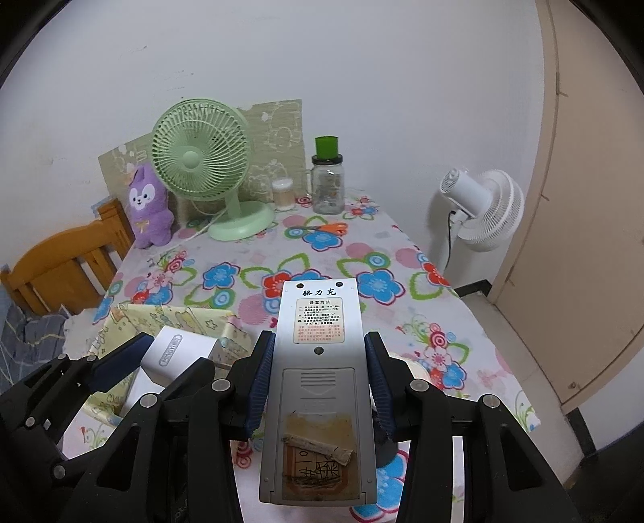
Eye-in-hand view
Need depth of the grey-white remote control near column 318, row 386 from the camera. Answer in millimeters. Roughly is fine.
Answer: 98
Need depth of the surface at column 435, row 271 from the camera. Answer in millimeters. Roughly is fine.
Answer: 421
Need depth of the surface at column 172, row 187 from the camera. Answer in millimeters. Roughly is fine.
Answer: 425
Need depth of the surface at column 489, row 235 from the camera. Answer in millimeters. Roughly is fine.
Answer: 593
